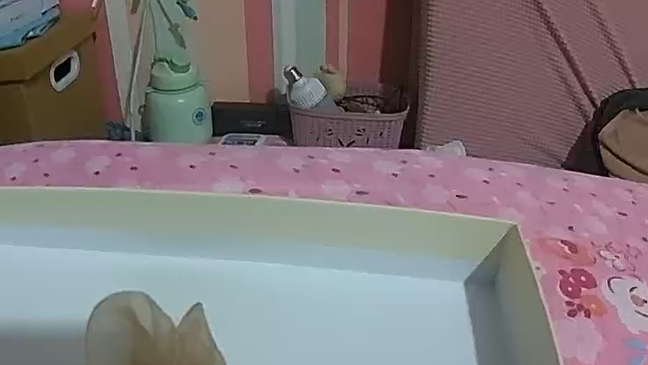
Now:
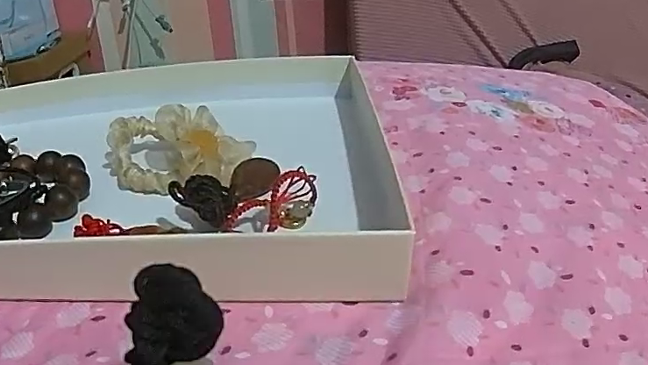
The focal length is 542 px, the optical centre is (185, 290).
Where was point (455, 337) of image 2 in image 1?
out of view
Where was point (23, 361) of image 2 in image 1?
out of view
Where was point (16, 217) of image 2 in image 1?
out of view
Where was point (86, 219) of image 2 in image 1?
out of view
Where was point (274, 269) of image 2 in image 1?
out of view
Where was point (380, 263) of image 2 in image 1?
out of view
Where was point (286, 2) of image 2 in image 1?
out of view
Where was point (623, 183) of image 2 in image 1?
out of view
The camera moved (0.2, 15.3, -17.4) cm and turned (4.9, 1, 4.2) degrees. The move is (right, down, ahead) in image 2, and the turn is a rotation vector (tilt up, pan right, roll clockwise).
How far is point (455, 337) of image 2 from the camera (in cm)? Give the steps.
Same point in image 1: out of view, so can't triangulate
Depth ~ 18.2 cm
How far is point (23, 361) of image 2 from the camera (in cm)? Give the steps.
Same point in image 1: out of view, so can't triangulate
Depth ~ 21.1 cm
